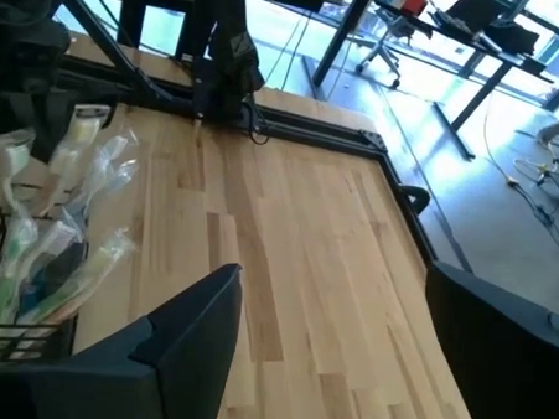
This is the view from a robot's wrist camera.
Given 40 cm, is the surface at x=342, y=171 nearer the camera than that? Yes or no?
no
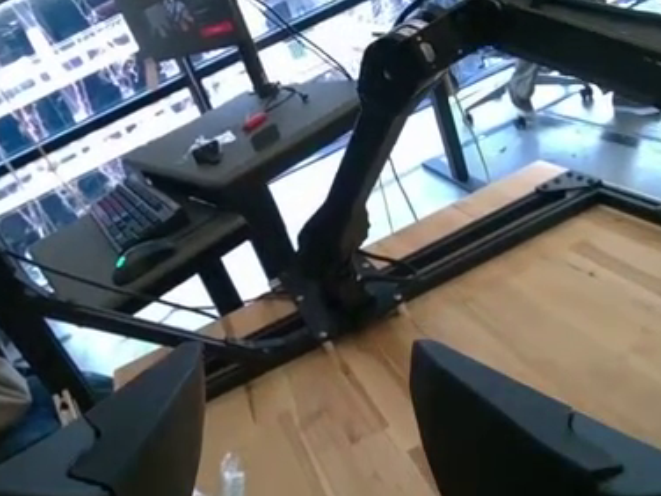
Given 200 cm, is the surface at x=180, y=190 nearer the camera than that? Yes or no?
yes
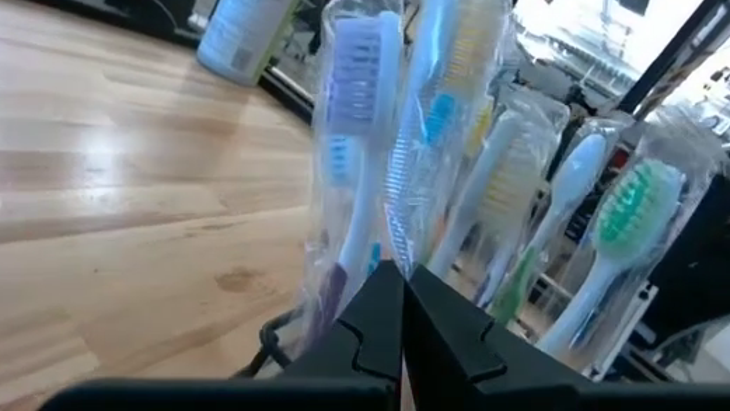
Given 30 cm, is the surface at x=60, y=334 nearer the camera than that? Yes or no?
yes
